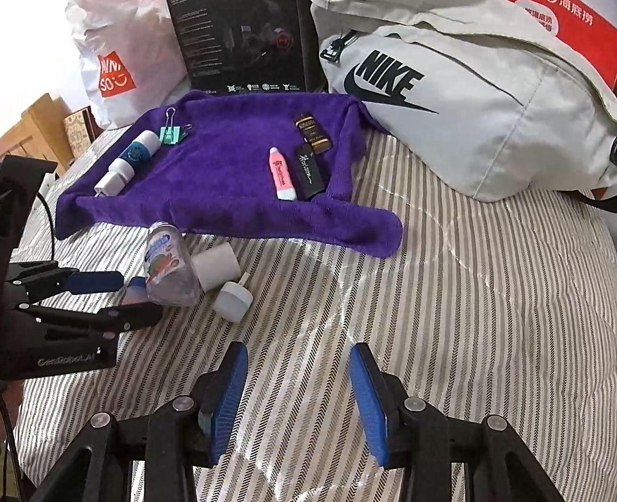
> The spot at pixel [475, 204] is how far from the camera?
9.9 inches
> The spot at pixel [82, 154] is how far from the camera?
16.5 inches
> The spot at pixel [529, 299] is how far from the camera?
7.3 inches
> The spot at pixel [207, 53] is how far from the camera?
14.3 inches
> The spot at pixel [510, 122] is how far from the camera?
6.6 inches
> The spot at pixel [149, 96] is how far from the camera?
15.4 inches
